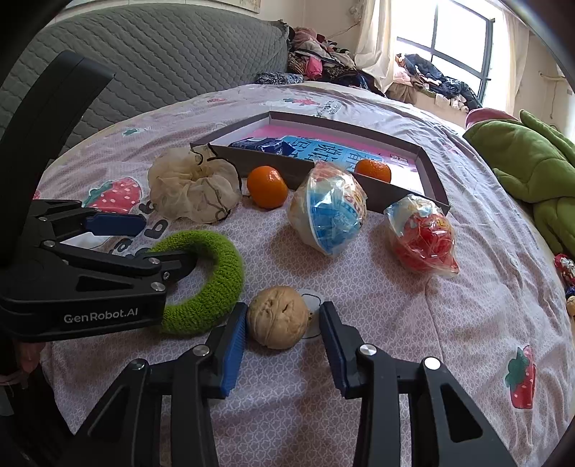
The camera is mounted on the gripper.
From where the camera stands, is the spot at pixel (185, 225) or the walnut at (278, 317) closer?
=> the walnut at (278, 317)
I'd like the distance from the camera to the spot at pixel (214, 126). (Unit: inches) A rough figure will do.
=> approx. 14 inches
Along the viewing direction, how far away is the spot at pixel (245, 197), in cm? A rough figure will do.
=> approx. 19 centimetres
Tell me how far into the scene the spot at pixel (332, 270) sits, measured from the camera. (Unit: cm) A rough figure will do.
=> approx. 14 centimetres
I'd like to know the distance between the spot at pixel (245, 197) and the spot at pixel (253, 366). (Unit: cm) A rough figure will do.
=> approx. 14 centimetres
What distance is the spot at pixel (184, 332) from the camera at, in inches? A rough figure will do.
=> approx. 4 inches
